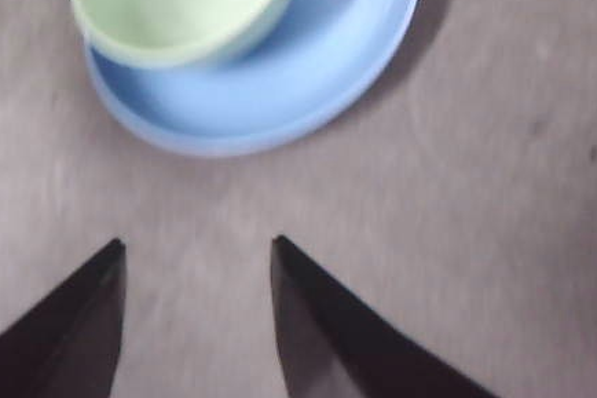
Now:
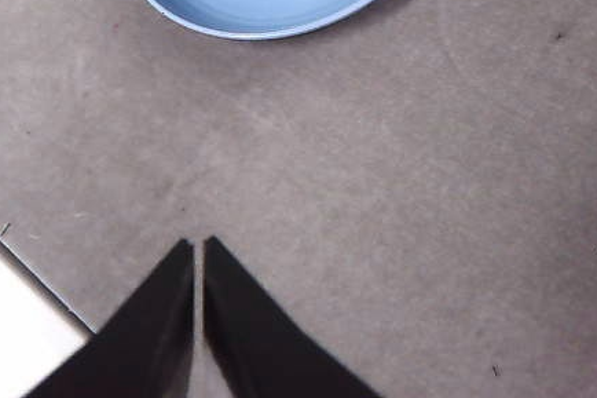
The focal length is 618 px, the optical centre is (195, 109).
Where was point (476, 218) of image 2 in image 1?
[471, 327]
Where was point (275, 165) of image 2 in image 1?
[261, 277]
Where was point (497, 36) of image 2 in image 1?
[472, 132]
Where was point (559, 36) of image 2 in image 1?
[536, 130]
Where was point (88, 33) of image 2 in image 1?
[67, 144]
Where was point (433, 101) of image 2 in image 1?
[415, 202]
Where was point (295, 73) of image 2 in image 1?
[274, 178]
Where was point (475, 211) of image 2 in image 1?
[468, 320]
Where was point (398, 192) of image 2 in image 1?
[388, 301]
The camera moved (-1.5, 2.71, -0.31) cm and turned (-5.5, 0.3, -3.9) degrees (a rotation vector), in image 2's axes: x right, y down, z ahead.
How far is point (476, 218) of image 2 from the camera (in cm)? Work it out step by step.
In image 1: (471, 327)
Lens distortion: small
With the camera's turn undone = (471, 327) rotated by (5.5, -0.3, 3.9) degrees = (446, 279)
Parallax in y = 279 - 218 = 61 px
Pixels from centre = 279 - 109 = 170 px
Depth = (focal length * move down - pixels from centre * move ahead) / parallax = (618 * 2.71 - 170 * (-0.31)) / 61 = (1674.78 - (-52.7)) / 61 = 1727.48 / 61 = 28.3 cm
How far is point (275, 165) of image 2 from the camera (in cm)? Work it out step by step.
In image 1: (261, 277)
Lens distortion: small
With the camera's turn undone = (261, 277) rotated by (5.5, -0.3, 3.9) degrees = (247, 219)
Parallax in y = 219 - 165 = 54 px
Pixels from centre = 219 - 109 = 110 px
Depth = (focal length * move down - pixels from centre * move ahead) / parallax = (618 * 2.71 - 110 * (-0.31)) / 54 = (1674.78 - (-34.1)) / 54 = 1708.88 / 54 = 31.6 cm
